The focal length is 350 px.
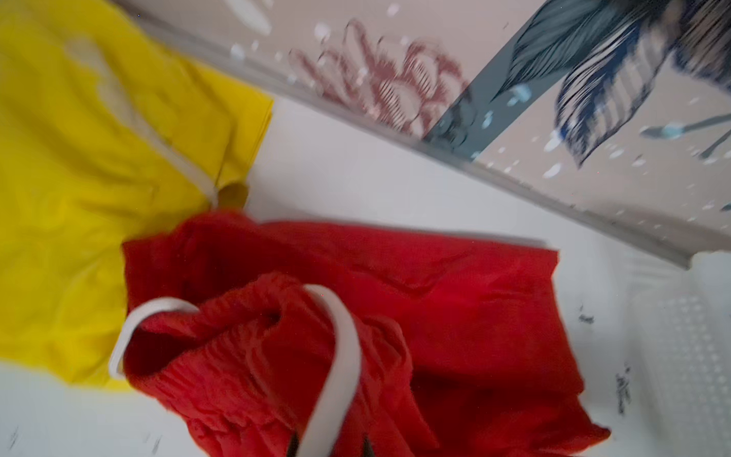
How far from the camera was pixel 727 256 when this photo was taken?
0.50m

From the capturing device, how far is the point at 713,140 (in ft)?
1.58

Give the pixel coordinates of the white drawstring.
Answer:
(335, 367)

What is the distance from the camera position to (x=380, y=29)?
0.39 meters

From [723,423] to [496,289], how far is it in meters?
0.26

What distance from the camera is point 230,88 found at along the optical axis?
0.35 m

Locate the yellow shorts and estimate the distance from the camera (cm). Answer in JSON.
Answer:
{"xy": [20, 179], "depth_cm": 24.0}

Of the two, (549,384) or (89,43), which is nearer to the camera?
(89,43)

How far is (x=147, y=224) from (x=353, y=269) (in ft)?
0.65

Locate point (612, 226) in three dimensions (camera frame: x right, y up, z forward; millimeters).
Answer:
(412, 4, 641)

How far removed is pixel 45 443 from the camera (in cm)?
23.9

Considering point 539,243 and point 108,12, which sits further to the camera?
point 539,243

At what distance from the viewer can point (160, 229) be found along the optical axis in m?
0.28

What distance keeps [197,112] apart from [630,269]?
0.66 m

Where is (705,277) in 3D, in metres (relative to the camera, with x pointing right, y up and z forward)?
(0.412, -0.055, 0.482)

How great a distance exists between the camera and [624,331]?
54.4 cm

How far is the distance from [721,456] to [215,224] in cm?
57.7

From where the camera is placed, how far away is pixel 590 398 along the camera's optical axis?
478mm
